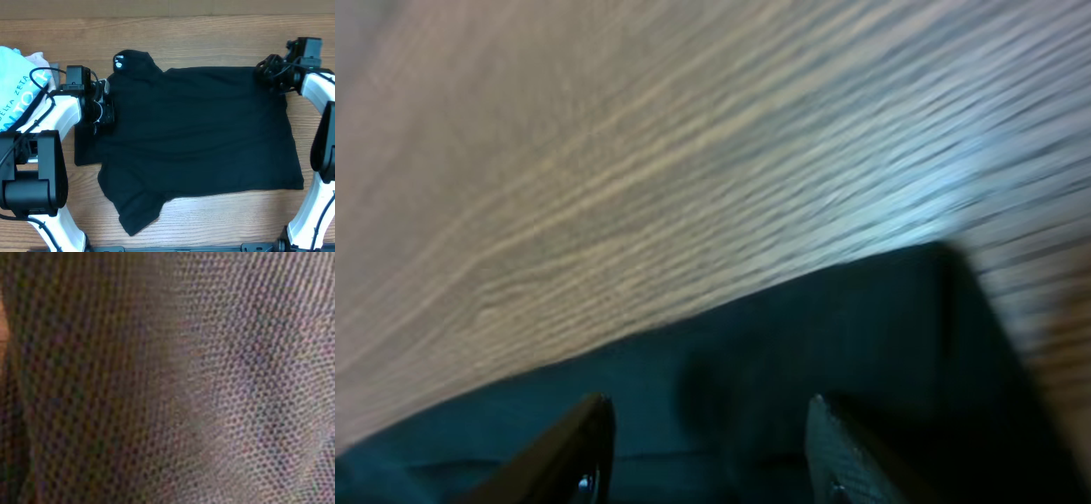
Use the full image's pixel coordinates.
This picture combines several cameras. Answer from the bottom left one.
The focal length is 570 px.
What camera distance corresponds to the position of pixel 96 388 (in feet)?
0.240

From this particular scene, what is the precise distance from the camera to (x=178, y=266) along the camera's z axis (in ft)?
0.270

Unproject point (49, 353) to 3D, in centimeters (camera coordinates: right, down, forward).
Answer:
(-1.4, -0.3, 7.3)

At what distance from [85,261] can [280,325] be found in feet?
0.098

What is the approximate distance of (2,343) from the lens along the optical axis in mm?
86

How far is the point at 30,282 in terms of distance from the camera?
0.073 metres

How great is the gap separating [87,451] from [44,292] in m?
0.020

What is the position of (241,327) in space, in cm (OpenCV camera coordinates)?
(1.1, -0.8, 8.5)

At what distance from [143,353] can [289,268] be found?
0.027 metres

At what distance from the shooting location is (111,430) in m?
0.073

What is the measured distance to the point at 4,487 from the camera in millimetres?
75

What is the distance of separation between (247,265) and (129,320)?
0.021m

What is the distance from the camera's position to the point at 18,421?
78 millimetres

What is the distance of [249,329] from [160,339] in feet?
0.049

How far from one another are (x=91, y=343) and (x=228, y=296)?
0.023 meters

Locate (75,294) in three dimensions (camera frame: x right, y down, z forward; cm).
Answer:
(-1.1, -1.0, 7.4)

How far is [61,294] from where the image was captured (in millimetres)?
74

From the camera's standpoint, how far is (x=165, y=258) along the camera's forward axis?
0.267 ft
